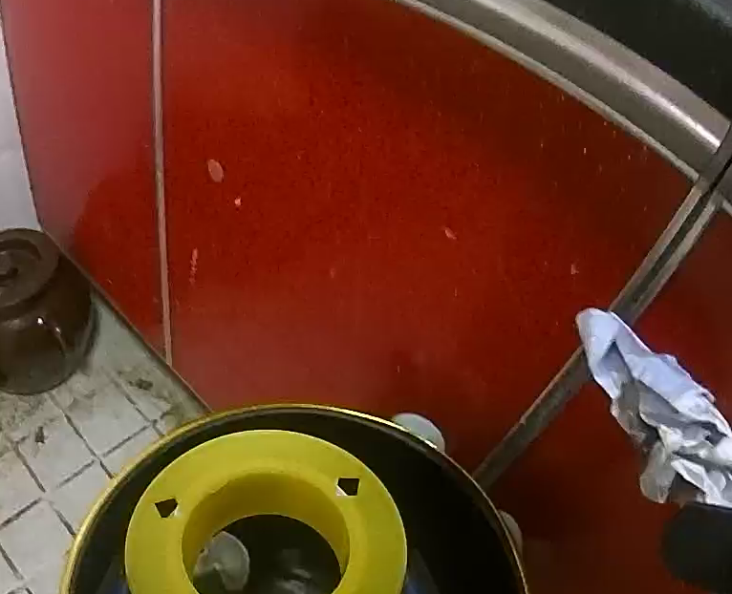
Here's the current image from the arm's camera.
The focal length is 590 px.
Q: I want the one farther from the camera, point x=444, y=549 or point x=599, y=331.
A: point x=444, y=549
Q: I want the one farther from the camera, point x=181, y=416 or point x=658, y=72.
A: point x=181, y=416
Q: I want the one farther from the camera, point x=118, y=338 or point x=495, y=312.
A: point x=118, y=338
Q: Point x=118, y=338 from point x=599, y=331, distance? Round it.
A: 34 inches
Q: What's the z-distance of point x=655, y=407 from the camera? Round it.
A: 5 inches
